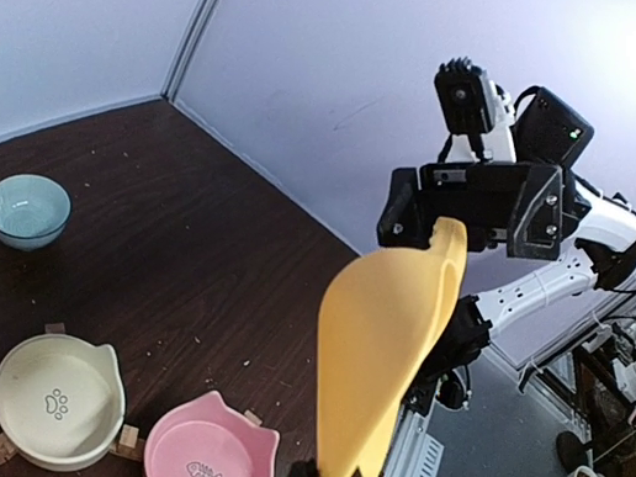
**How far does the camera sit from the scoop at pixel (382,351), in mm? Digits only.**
105

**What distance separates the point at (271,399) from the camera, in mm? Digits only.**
480

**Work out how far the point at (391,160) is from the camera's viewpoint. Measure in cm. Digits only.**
76.6

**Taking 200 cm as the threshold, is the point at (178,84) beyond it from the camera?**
nope

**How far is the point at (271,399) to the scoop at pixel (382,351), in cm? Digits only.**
41.6

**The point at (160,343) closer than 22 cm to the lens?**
nope

